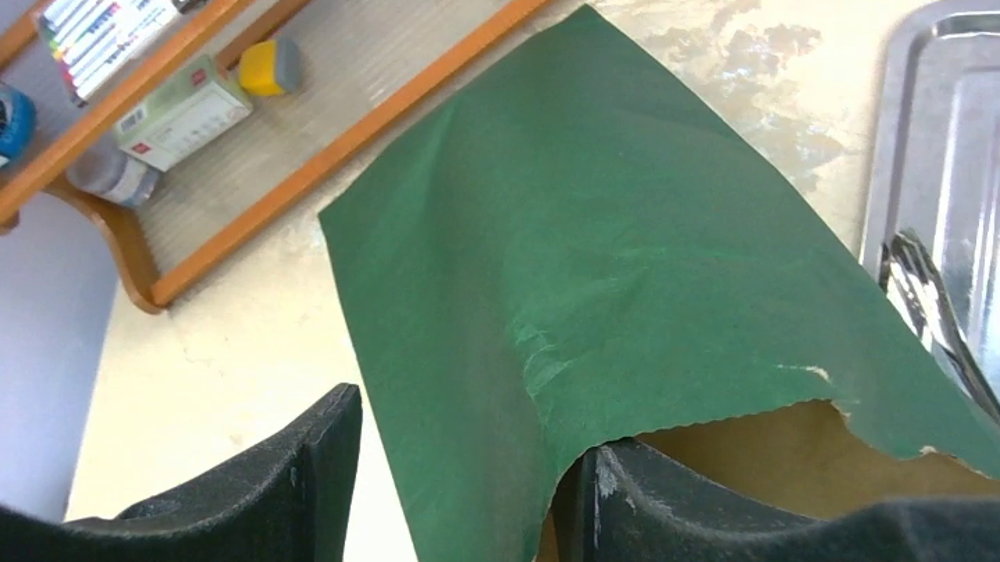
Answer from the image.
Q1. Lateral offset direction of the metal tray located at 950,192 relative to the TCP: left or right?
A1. right

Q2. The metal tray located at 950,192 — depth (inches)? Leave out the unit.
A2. 15

